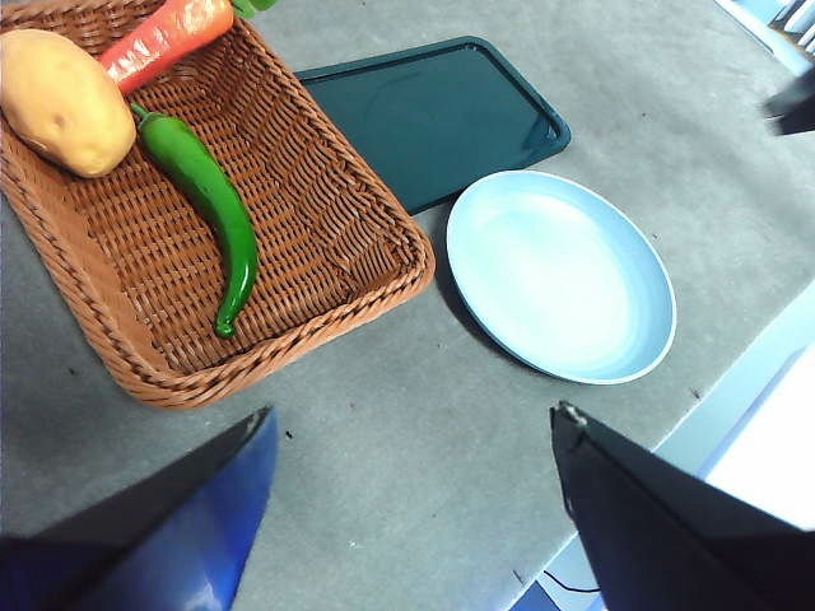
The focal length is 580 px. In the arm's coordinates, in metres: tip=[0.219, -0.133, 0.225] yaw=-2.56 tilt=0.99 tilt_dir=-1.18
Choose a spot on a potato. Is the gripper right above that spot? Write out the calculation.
Potato: at (57, 103)
Where the gripper would land: (304, 586)
Error right in the picture ~ -0.172 m
Error up in the picture ~ 0.229 m
Picture right, in the arm's axes = (cos(yaw), sin(yaw)) = (cos(-2.56), sin(-2.56)) = (-0.836, -0.549)
Picture up, in the arm's axes = (-sin(yaw), cos(yaw)) = (0.549, -0.836)
Move = error right * picture right + error up * picture up = -0.172 * (-0.836, -0.549) + 0.229 * (0.549, -0.836) = (0.270, -0.097) m
Target = tip + move = (0.219, -0.133) + (0.270, -0.097) = (0.489, -0.230) m
Length of the move = sqrt(0.270**2 + (-0.097)**2) = 0.287 m
Lined up (within 0.02 m)? 0.287 >= 0.02, so no
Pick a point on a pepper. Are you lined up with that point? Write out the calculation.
Pepper: at (205, 191)
Where the gripper would land: (304, 586)
Error right in the picture ~ -0.091 m
Error up in the picture ~ 0.215 m
Picture right, in the arm's axes = (cos(yaw), sin(yaw)) = (cos(-2.56), sin(-2.56)) = (-0.836, -0.549)
Picture up, in the arm's axes = (-sin(yaw), cos(yaw)) = (0.549, -0.836)
Move = error right * picture right + error up * picture up = -0.091 * (-0.836, -0.549) + 0.215 * (0.549, -0.836) = (0.194, -0.130) m
Target = tip + move = (0.219, -0.133) + (0.194, -0.130) = (0.413, -0.263) m
Length of the move = sqrt(0.194**2 + (-0.130)**2) = 0.234 m
Lined up (within 0.02 m)? 0.234 >= 0.02, so no
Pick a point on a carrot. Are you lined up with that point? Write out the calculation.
Carrot: at (159, 38)
Where the gripper would land: (304, 586)
Error right in the picture ~ -0.138 m
Error up in the picture ~ 0.316 m
Picture right, in the arm's axes = (cos(yaw), sin(yaw)) = (cos(-2.56), sin(-2.56)) = (-0.836, -0.549)
Picture up, in the arm's axes = (-sin(yaw), cos(yaw)) = (0.549, -0.836)
Move = error right * picture right + error up * picture up = -0.138 * (-0.836, -0.549) + 0.316 * (0.549, -0.836) = (0.289, -0.188) m
Target = tip + move = (0.219, -0.133) + (0.289, -0.188) = (0.508, -0.321) m
Length of the move = sqrt(0.289**2 + (-0.188)**2) = 0.345 m
Lined up (within 0.02 m)? 0.345 >= 0.02, so no
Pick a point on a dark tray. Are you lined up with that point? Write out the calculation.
Dark tray: at (439, 115)
Where the gripper would land: (304, 586)
Error right in the picture ~ 0.080 m
Error up in the picture ~ 0.393 m
Picture right, in the arm's axes = (cos(yaw), sin(yaw)) = (cos(-2.56), sin(-2.56)) = (-0.836, -0.549)
Picture up, in the arm's axes = (-sin(yaw), cos(yaw)) = (0.549, -0.836)
Move = error right * picture right + error up * picture up = 0.080 * (-0.836, -0.549) + 0.393 * (0.549, -0.836) = (0.149, -0.372) m
Target = tip + move = (0.219, -0.133) + (0.149, -0.372) = (0.368, -0.505) m
Length of the move = sqrt(0.149**2 + (-0.372)**2) = 0.401 m
Lined up (within 0.02 m)? 0.401 >= 0.02, so no
